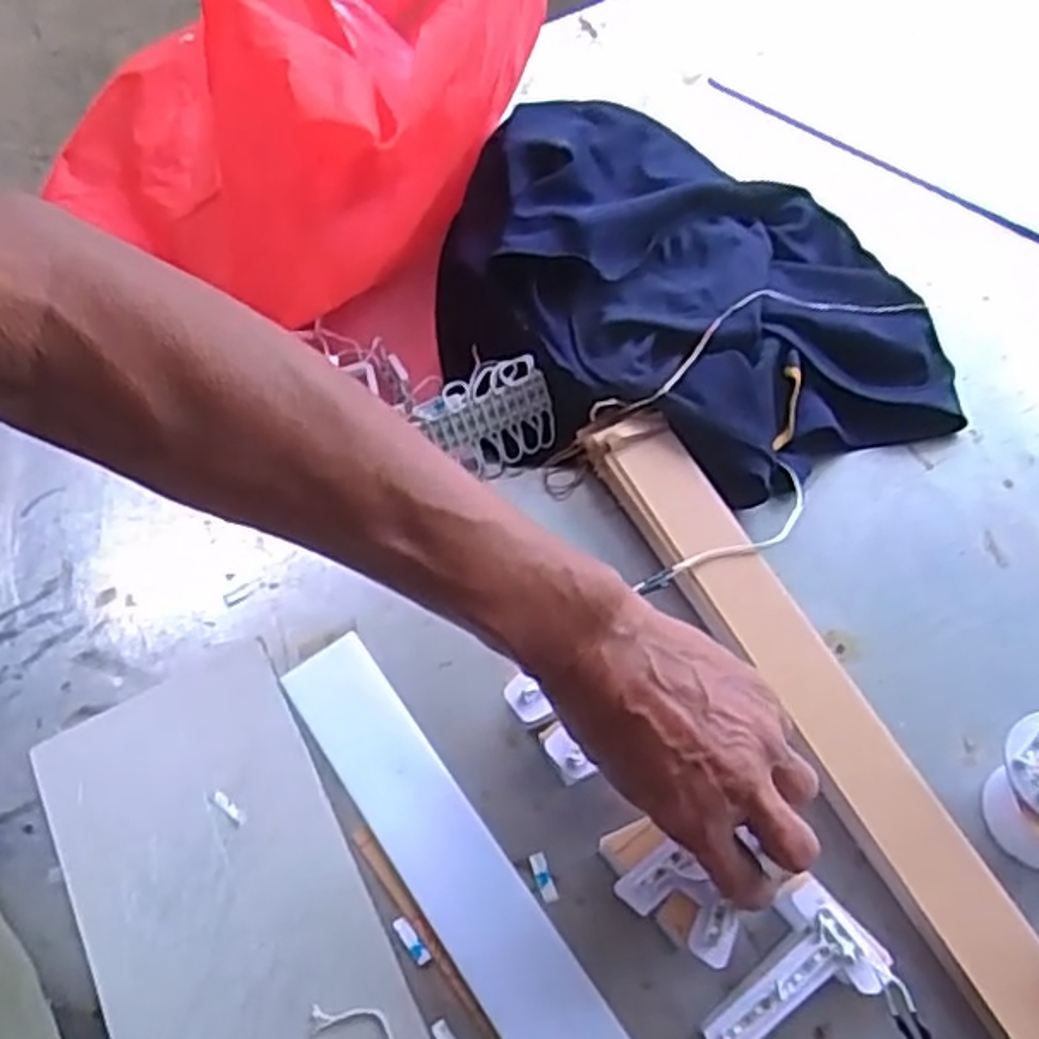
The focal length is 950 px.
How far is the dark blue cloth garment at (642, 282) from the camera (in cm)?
61.3
